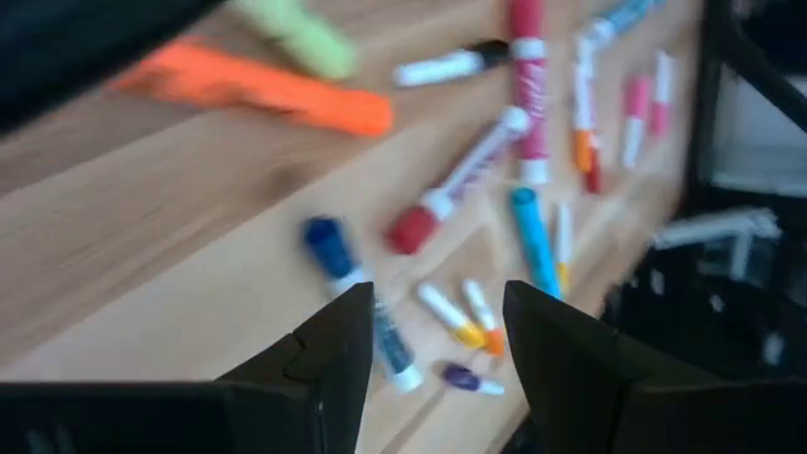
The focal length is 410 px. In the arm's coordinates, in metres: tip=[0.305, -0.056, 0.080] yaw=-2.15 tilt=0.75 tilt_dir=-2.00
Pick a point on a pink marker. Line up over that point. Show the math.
Pink marker: at (639, 81)
Going straight down, the gripper lands at: (284, 238)
Gap right in the picture ~ 0.360 m
Gap up in the picture ~ 0.089 m
Picture right, in the arm's axes = (cos(yaw), sin(yaw)) = (cos(-2.15), sin(-2.15)) = (-0.547, -0.837)
Picture up, in the arm's axes = (-sin(yaw), cos(yaw)) = (0.837, -0.547)
Move = gap right * picture right + gap up * picture up = 0.360 * (-0.547, -0.837) + 0.089 * (0.837, -0.547) = (-0.122, -0.350) m
New position = tip + move = (0.305, -0.056) + (-0.122, -0.350) = (0.183, -0.406) m
Length of the move = sqrt((-0.122)**2 + (-0.350)**2) = 0.371 m
Lined up already (within 0.02 m)? 0.371 >= 0.02, so no
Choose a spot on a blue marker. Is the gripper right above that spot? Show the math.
Blue marker: at (325, 244)
Going straight down, the gripper lands at: (284, 238)
Gap right in the picture ~ 0.012 m
Gap up in the picture ~ -0.003 m
Picture right, in the arm's axes = (cos(yaw), sin(yaw)) = (cos(-2.15), sin(-2.15)) = (-0.547, -0.837)
Picture up, in the arm's axes = (-sin(yaw), cos(yaw)) = (0.837, -0.547)
Move = gap right * picture right + gap up * picture up = 0.012 * (-0.547, -0.837) + (-0.003) * (0.837, -0.547) = (-0.009, -0.008) m
New position = tip + move = (0.305, -0.056) + (-0.009, -0.008) = (0.296, -0.064) m
Length of the move = sqrt((-0.009)**2 + (-0.008)**2) = 0.012 m
Lined up (within 0.02 m)? 0.012 < 0.02, so yes
